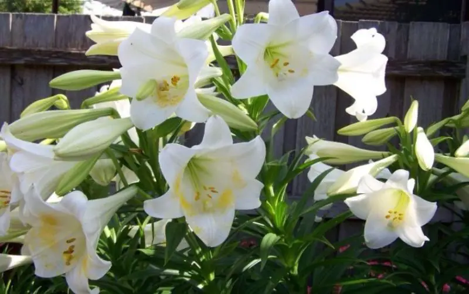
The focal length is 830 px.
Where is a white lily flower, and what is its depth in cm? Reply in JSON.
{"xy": [210, 182], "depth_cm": 98.9}
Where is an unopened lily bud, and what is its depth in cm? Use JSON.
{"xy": [54, 123], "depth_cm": 97.4}
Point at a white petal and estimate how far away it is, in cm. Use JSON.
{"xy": [212, 226], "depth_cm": 94.6}
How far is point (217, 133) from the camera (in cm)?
92.0
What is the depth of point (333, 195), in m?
1.098
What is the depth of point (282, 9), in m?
0.966
